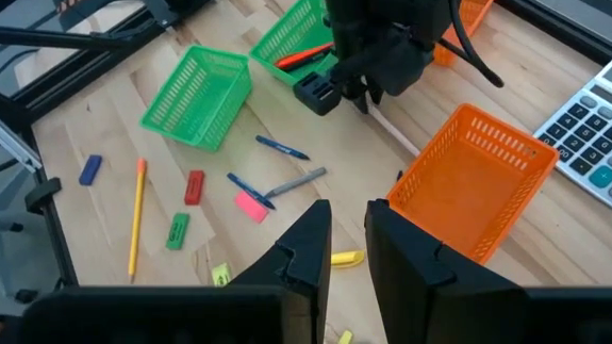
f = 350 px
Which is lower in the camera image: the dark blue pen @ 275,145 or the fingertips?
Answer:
the fingertips
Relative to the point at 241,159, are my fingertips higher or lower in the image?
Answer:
lower
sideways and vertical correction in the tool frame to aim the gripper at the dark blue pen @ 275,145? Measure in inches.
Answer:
2.9 in to the left and 4.1 in down
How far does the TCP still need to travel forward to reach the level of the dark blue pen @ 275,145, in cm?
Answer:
~36.7 cm
